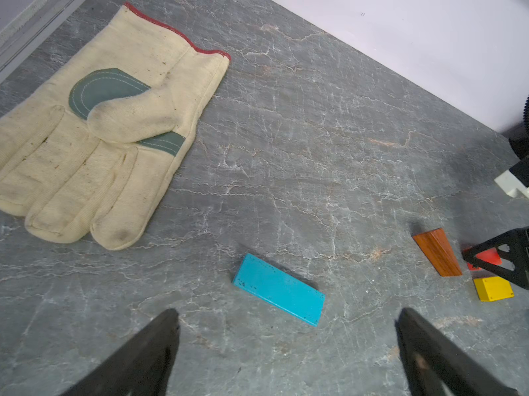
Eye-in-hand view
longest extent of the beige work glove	25cm
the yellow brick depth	32cm
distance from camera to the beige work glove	20cm
